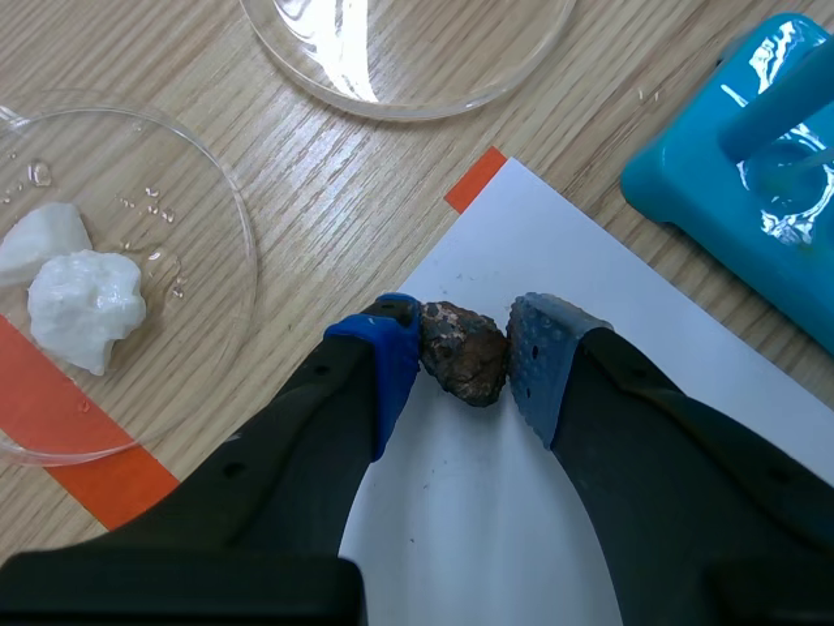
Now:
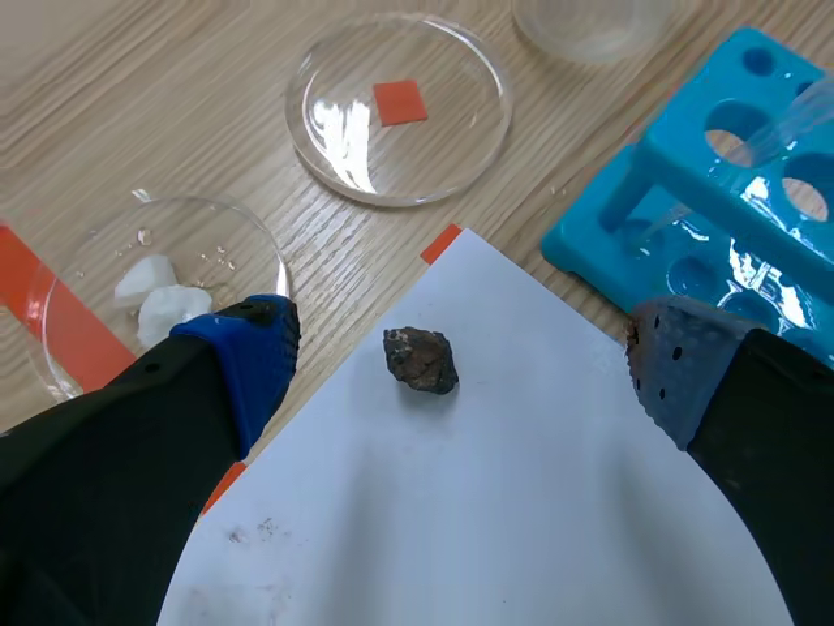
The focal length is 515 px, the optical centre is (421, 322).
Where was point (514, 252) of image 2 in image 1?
[582, 192]
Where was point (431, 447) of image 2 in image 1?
[464, 481]
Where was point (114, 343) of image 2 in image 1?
[8, 334]
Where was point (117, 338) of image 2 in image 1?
[16, 328]
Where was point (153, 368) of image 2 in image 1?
on the gripper
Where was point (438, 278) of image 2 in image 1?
[474, 232]
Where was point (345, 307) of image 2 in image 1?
[337, 277]
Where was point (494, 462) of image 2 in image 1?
[551, 500]
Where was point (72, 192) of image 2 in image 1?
out of view
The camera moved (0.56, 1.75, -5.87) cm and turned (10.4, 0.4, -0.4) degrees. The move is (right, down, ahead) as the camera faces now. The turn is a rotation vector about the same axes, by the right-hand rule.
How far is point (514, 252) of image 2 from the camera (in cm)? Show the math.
Match in image 1: (582, 192)
Lens distortion: small
Without the rotation = (582, 192) rotated by (-10.4, -0.4, 0.4) degrees = (574, 289)
Parallax in x = 574 − 514 = 60 px
Pixels from centre = 574 − 421 = 153 px
Depth = (focal length × move right − pixels from centre × move ahead) ÷ parallax = (515 × 0.56 − 153 × (-5.87)) ÷ 60 = (288.4 − (-898.11)) ÷ 60 = 1186.51 ÷ 60 = 19.8 cm
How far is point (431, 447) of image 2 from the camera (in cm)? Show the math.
Match in image 1: (464, 481)
Lens distortion: small
Without the rotation = (464, 481) rotated by (-10.4, -0.4, 0.4) degrees = (462, 591)
Parallax in y = 591 − 447 = 144 px
Pixels from centre = 591 − 322 = 269 px
Depth = (focal length × move down − pixels from centre × move ahead) ÷ parallax = (515 × 1.75 − 269 × (-5.87)) ÷ 144 = (901.25 − (-1579.03)) ÷ 144 = 2480.28 ÷ 144 = 17.2 cm
